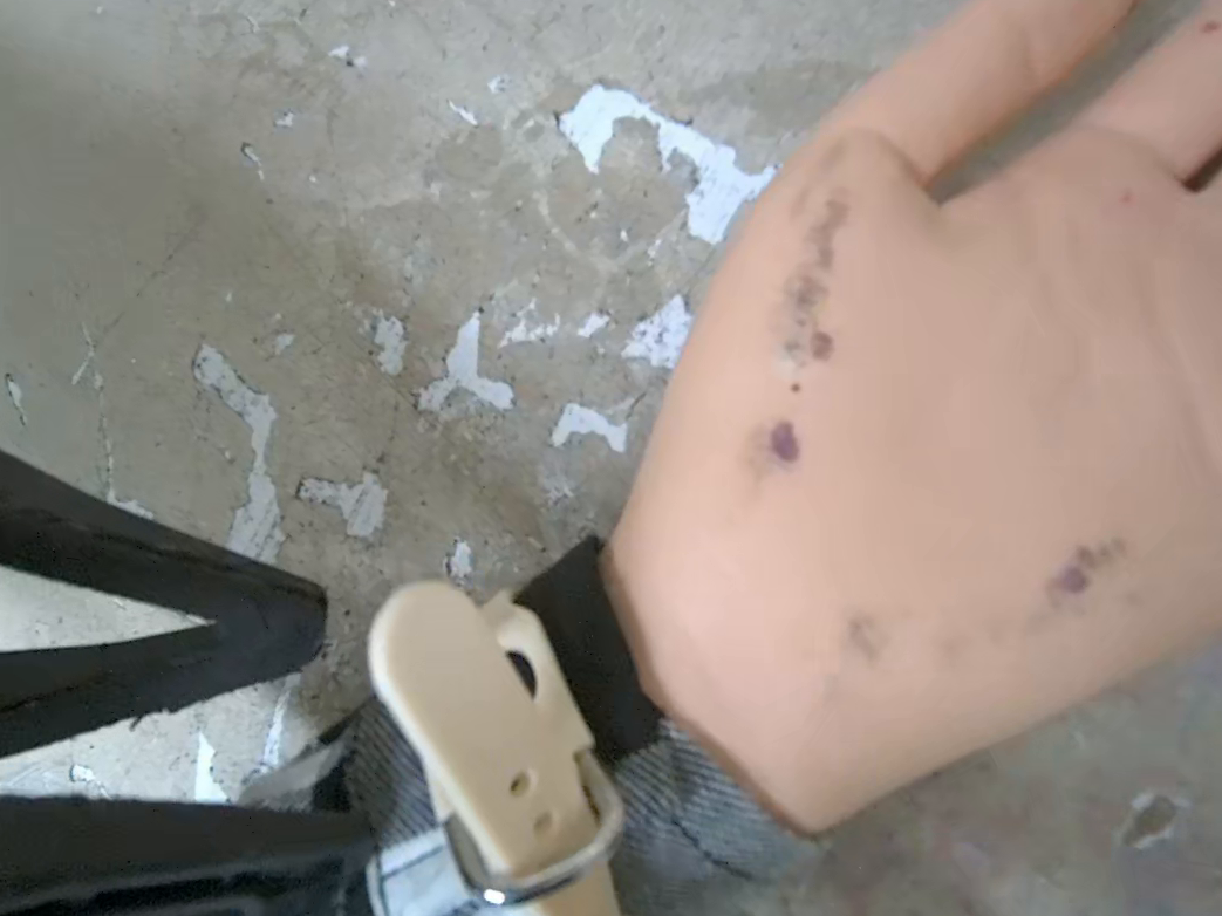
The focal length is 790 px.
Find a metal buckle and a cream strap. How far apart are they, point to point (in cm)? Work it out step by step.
Metal buckle: at (495, 890), depth ≈ 9.3 cm
Cream strap: at (518, 783), depth ≈ 9.3 cm
Offset across the image ≈ 1.2 cm
Depth offset = 9.3 − 9.3 = 0.0 cm
Distance = √(offset across the image² + depth offset²) = √(1.2² + 0.0²) = 1.2 cm
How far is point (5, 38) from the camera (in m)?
0.237
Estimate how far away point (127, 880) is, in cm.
7.8
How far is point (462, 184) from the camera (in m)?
0.179
